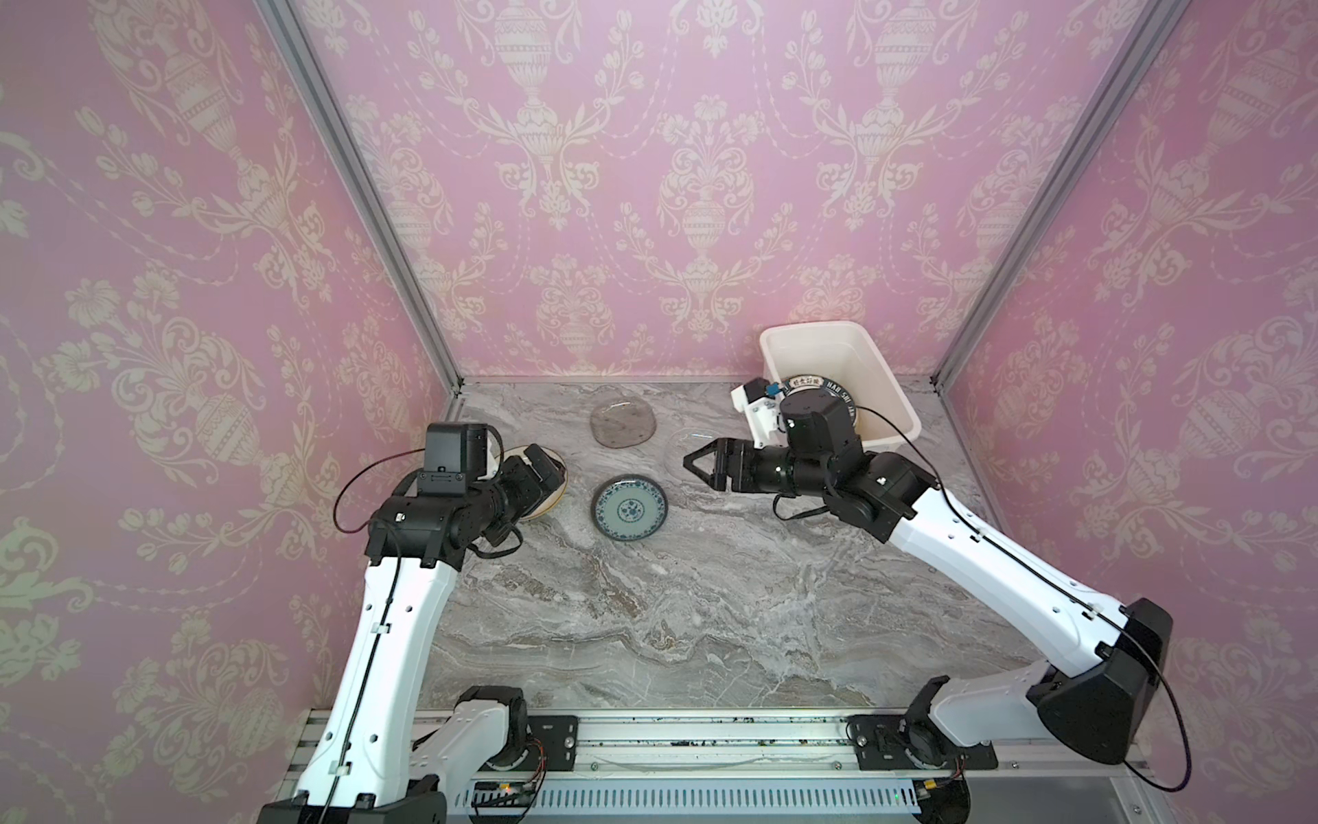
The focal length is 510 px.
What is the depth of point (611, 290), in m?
1.076
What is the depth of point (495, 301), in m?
1.102
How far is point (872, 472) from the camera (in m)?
0.524
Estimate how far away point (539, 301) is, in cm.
110.5
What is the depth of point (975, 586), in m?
0.473
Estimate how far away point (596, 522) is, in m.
0.983
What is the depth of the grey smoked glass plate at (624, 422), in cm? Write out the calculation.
Endpoints: (590, 422), (658, 422)
True size ≈ 15.4 cm
Size in pixels = 658 - 590 = 68 px
Distance = focal length * true size / size in pixels = 510 * 15.4 / 68 = 115.5 cm
